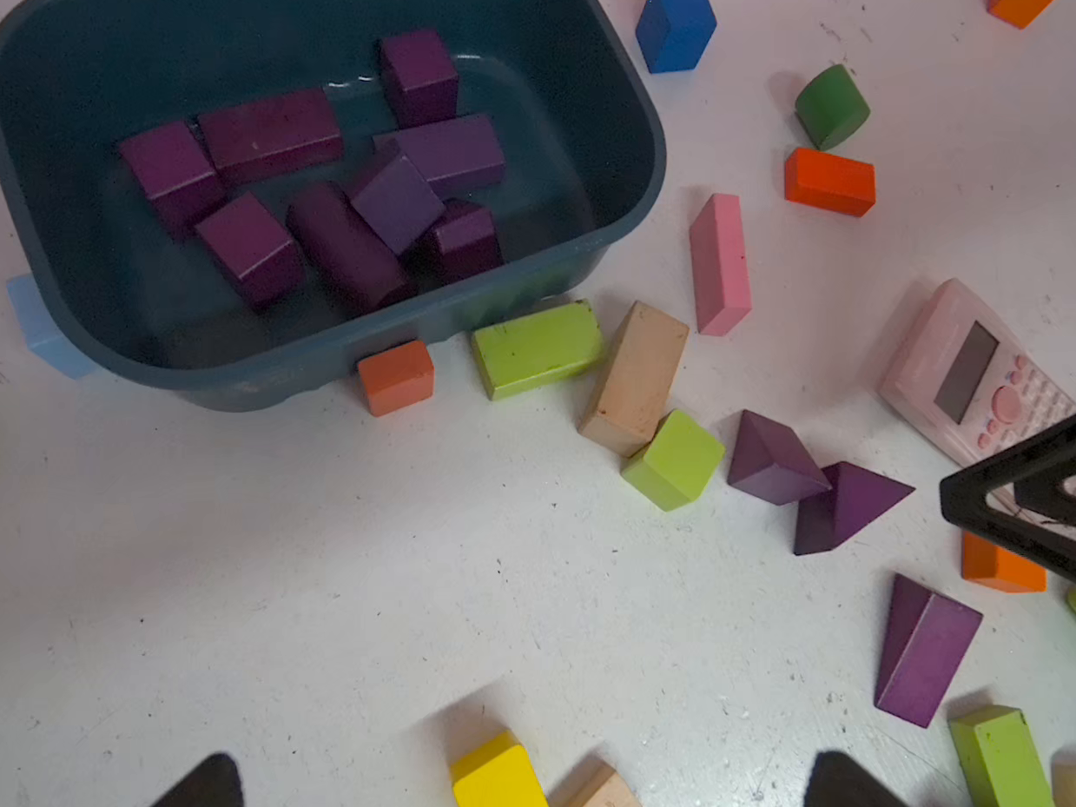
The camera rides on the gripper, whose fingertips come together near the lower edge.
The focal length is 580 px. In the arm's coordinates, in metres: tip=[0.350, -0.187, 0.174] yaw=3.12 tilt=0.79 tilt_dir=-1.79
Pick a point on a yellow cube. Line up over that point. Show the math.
Yellow cube: at (494, 781)
Spot straight below the gripper: (449, 705)
Offset right in the picture ≈ 0.014 m
Offset up in the picture ≈ -0.023 m
Picture right, in the arm's axes = (cos(yaw), sin(yaw)) = (cos(3.12), sin(3.12)) = (-1.000, 0.022)
Picture up, in the arm's axes = (-sin(yaw), cos(yaw)) = (-0.022, -1.000)
Move = offset right × picture right + offset up × picture up = 0.014 × (-1.000, 0.022) + (-0.023) × (-0.022, -1.000) = (-0.013, 0.023) m
New position = tip + move = (0.350, -0.187) + (-0.013, 0.023) = (0.337, -0.164) m
Distance to move = √((-0.013)² + 0.023²) = 0.026 m
Lined up before the move (within 0.02 m)? 0.026 ≥ 0.02, so no
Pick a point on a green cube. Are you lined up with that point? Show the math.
Green cube: at (673, 466)
Spot straight below the gripper: (449, 705)
Offset right in the picture ≈ 0.091 m
Offset up in the picture ≈ 0.092 m
Picture right, in the arm's axes = (cos(yaw), sin(yaw)) = (cos(3.12), sin(3.12)) = (-1.000, 0.022)
Picture up, in the arm's axes = (-sin(yaw), cos(yaw)) = (-0.022, -1.000)
Move = offset right × picture right + offset up × picture up = 0.091 × (-1.000, 0.022) + 0.092 × (-0.022, -1.000) = (-0.093, -0.090) m
New position = tip + move = (0.350, -0.187) + (-0.093, -0.090) = (0.257, -0.277) m
Distance to move = √((-0.093)² + (-0.090)²) = 0.129 m
Lined up (within 0.02 m)? 0.129 ≥ 0.02, so no
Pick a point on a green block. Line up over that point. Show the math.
Green block: at (1009, 788)
Spot straight below the gripper: (449, 705)
Offset right in the picture ≈ 0.252 m
Offset up in the picture ≈ -0.037 m
Picture right, in the arm's axes = (cos(yaw), sin(yaw)) = (cos(3.12), sin(3.12)) = (-1.000, 0.022)
Picture up, in the arm's axes = (-sin(yaw), cos(yaw)) = (-0.022, -1.000)
Move = offset right × picture right + offset up × picture up = 0.252 × (-1.000, 0.022) + (-0.037) × (-0.022, -1.000) = (-0.251, 0.043) m
New position = tip + move = (0.350, -0.187) + (-0.251, 0.043) = (0.099, -0.144) m
Distance to move = √((-0.251)² + 0.043²) = 0.255 m
Lined up before the move (within 0.02 m)? 0.255 ≥ 0.02, so no
